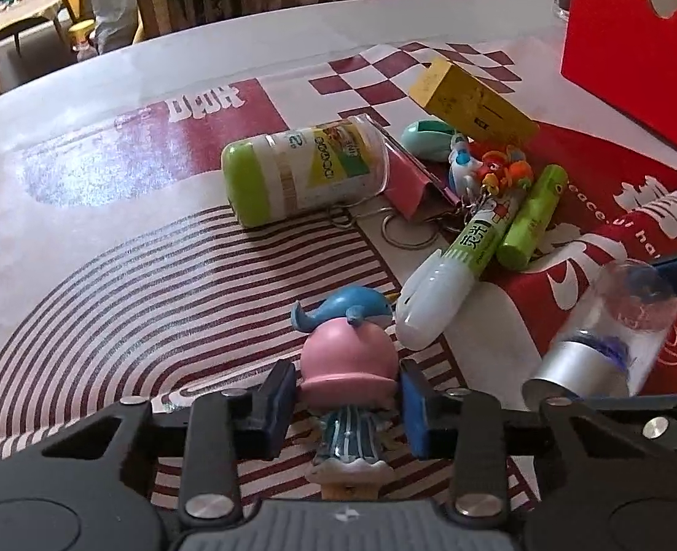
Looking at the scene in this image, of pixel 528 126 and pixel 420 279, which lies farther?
pixel 528 126

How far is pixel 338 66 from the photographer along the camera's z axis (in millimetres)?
376

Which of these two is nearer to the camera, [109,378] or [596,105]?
[109,378]

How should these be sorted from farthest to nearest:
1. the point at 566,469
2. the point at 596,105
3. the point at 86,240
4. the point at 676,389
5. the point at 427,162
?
the point at 596,105 → the point at 427,162 → the point at 86,240 → the point at 676,389 → the point at 566,469

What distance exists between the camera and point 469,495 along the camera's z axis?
61 mm

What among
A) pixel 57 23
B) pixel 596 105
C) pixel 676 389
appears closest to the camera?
pixel 676 389

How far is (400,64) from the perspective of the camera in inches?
14.09

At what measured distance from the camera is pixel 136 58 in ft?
1.41

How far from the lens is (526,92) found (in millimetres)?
344

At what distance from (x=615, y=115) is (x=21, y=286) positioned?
45.5cm

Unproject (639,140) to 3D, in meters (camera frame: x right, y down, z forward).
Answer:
(0.242, -0.107, 0.302)

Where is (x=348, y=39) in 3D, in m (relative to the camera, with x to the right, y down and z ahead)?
(0.009, -0.243, 0.431)

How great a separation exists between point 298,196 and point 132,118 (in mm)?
204

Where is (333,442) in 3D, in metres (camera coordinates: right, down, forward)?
(-0.002, 0.051, 0.134)

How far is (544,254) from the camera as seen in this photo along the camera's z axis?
8.48 inches

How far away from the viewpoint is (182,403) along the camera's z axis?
164mm

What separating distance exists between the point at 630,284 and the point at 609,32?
0.961 feet

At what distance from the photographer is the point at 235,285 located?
8.31 inches

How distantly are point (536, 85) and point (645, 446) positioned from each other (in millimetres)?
372

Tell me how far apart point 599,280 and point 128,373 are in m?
0.19

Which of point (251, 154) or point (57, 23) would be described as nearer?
point (251, 154)

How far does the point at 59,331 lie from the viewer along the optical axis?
193 millimetres

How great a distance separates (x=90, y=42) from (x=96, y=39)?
35.2 cm
